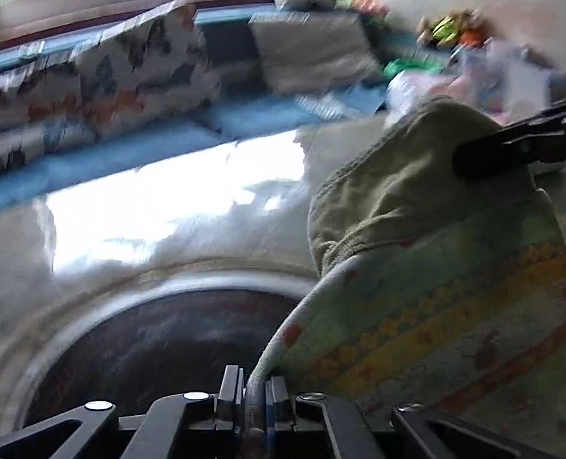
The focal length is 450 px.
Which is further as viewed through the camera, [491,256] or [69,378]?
[69,378]

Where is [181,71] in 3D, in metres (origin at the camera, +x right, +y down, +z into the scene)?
(-0.413, -0.665, 1.749)

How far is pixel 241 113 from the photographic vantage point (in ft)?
5.555

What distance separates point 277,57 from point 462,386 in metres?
2.030

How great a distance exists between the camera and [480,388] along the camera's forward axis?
0.155m

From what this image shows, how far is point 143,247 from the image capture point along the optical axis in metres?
0.360

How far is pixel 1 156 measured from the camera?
132.7 centimetres

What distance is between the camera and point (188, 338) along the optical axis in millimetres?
275

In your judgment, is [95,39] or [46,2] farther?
[46,2]

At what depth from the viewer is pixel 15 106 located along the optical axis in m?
1.442

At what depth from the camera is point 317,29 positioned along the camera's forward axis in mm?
1998

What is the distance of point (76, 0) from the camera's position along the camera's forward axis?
207.1 cm

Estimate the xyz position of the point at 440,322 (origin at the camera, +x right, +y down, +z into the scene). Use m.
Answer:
(0.062, 0.035, 0.164)

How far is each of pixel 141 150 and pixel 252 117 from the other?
45.7 cm

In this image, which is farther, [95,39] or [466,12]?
[466,12]

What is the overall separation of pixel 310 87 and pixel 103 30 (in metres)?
0.969

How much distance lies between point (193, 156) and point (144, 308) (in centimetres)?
26.5

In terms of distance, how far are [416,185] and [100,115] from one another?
1.637m

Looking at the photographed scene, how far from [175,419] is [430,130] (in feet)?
0.575

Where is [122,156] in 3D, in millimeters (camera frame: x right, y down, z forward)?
(-512, -242, 1367)

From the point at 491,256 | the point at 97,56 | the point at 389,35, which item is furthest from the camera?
the point at 389,35

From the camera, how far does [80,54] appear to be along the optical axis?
1543 mm

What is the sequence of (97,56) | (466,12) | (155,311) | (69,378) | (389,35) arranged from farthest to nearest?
(389,35) > (466,12) > (97,56) > (155,311) > (69,378)
